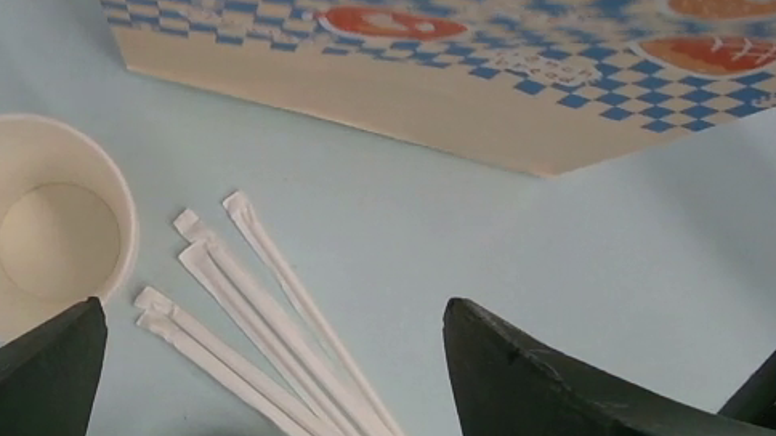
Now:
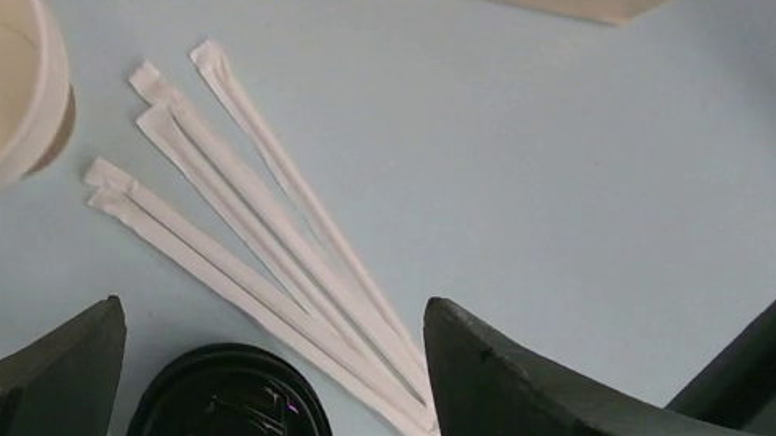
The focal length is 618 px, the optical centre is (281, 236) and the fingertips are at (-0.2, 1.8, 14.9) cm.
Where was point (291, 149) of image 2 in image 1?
[303, 278]
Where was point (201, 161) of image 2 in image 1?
[229, 287]
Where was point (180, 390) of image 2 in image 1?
out of view
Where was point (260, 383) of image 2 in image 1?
out of view
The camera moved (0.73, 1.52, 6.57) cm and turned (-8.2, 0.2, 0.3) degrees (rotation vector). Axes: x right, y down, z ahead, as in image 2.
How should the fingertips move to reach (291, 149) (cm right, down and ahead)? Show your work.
In image 1: (303, 278)
Lens distortion: small
Corrected for the turn = (303, 278) rotated by (8.2, -0.2, -0.3) degrees = (301, 189)
Disparity in y = 189 - 149 = 40 px
Pixels from centre = 189 - 236 = -47 px
Depth = (focal length * move down - pixels from centre * move ahead) / disparity = (618 * 1.52 - (-47) * 6.57) / 40 = (939.36 - (-308.79)) / 40 = 1248.15 / 40 = 31.2 cm
Right of the camera = (x - centre x) * depth / focal length = (291 - 281) * 31.2 / 618 = 0.5 cm
Down from the camera = (y - centre y) * depth / focal length = (149 - 236) * 31.2 / 618 = -4.4 cm
Offset = (right, down, depth) - fingertips = (0.5, -4.4, 31.2) - (-0.2, 1.8, 14.9) = (0.7, -6.2, 16.3) cm
Between the fingers? no
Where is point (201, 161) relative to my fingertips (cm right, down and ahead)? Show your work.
In image 1: (229, 287)
Lens distortion: small
Corrected for the turn = (229, 287) rotated by (8.2, -0.2, -0.3) degrees = (227, 199)
Disparity in y = 199 - 161 = 38 px
Pixels from centre = 199 - 236 = -37 px
Depth = (focal length * move down - pixels from centre * move ahead) / disparity = (618 * 1.52 - (-37) * 6.57) / 38 = (939.36 - (-243.09)) / 38 = 1182.45 / 38 = 31.1 cm
Right of the camera = (x - centre x) * depth / focal length = (201 - 281) * 31.1 / 618 = -4.0 cm
Down from the camera = (y - centre y) * depth / focal length = (161 - 236) * 31.1 / 618 = -3.8 cm
Offset = (right, down, depth) - fingertips = (-4.0, -3.8, 31.1) - (-0.2, 1.8, 14.9) = (-3.8, -5.6, 16.2) cm
Between the fingers? no
